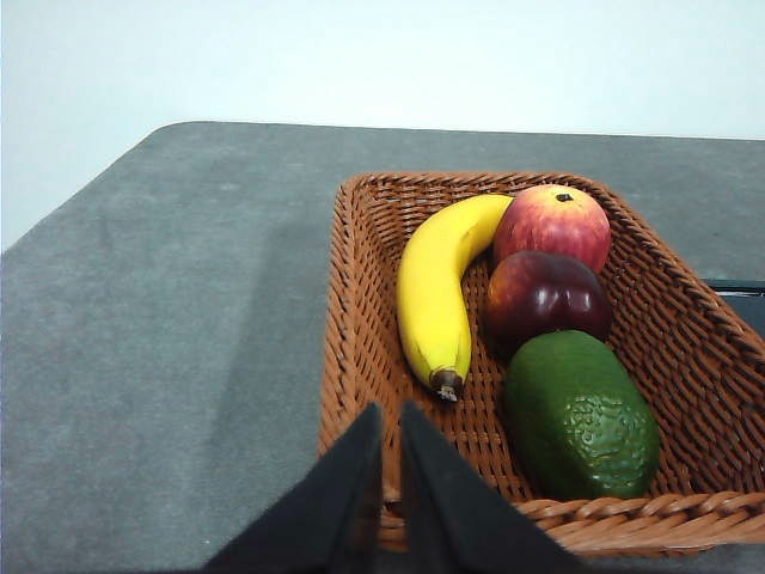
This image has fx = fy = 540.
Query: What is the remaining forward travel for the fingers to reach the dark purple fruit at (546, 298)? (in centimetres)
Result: 14.6 centimetres
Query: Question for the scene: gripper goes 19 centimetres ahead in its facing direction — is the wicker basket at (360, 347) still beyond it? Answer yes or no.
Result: No
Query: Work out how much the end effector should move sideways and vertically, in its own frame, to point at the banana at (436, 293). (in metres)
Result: Right: 0.023 metres and down: 0.033 metres
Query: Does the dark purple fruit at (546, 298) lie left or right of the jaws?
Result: Right
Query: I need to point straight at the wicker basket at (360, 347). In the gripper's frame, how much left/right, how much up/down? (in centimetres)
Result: Left: 1.5 centimetres and down: 4.1 centimetres
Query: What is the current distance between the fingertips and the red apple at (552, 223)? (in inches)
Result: 8.9 inches
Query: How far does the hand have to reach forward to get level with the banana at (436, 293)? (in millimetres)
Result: 164 millimetres
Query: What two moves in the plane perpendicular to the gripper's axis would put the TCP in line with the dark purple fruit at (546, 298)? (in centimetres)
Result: Right: 7.6 centimetres and down: 2.9 centimetres
